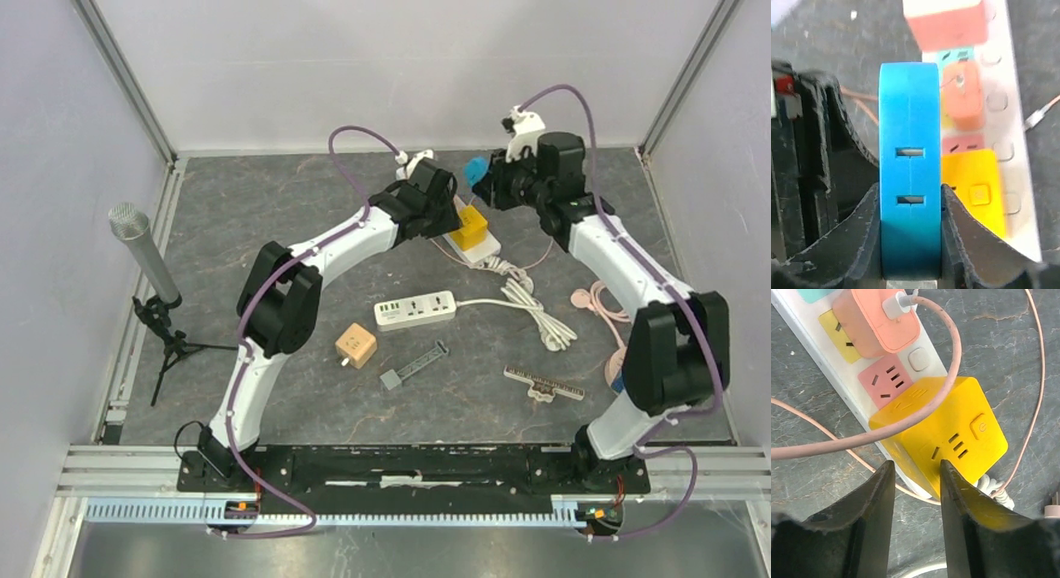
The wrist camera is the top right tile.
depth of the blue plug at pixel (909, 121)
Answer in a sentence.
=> Measured from the camera, the blue plug at pixel (909, 121) is 10.7 centimeters away.
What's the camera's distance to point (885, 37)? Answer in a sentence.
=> The distance from the camera to point (885, 37) is 40.4 centimeters.
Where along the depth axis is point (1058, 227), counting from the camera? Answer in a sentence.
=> The range from the camera to point (1058, 227) is 32.3 centimeters.
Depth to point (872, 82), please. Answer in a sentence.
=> From where the picture was taken, point (872, 82) is about 39.4 centimeters away.
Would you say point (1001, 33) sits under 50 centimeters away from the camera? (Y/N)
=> Y
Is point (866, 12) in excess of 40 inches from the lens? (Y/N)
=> N
